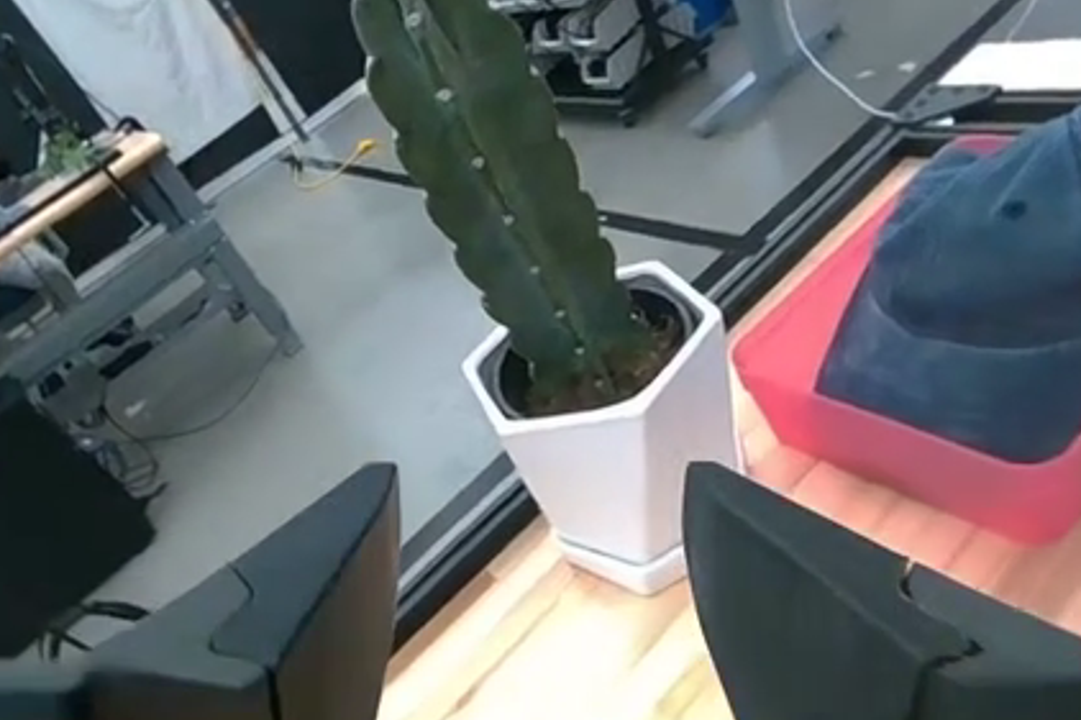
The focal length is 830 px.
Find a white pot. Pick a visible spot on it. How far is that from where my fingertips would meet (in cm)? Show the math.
Where the fingertips would meet: at (547, 505), depth ≈ 11.0 cm
White pot: at (603, 457), depth ≈ 41.7 cm
Ahead = object depth - fingertip depth = 41.7 - 11.0 = 30.7 cm
Right of the fingertips ≈ 5.7 cm
Down from the fingertips ≈ 2.9 cm
Total distance = √(ahead² + right² + down²) = √(30.7² + 5.7² + 2.9²) = 31.4 cm
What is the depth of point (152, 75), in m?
4.561
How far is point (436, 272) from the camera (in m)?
2.963
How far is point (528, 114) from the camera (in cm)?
35.2
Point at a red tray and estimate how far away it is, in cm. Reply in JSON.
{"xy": [1023, 498], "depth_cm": 37.9}
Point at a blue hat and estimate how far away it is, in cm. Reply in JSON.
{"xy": [1054, 247], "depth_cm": 38.5}
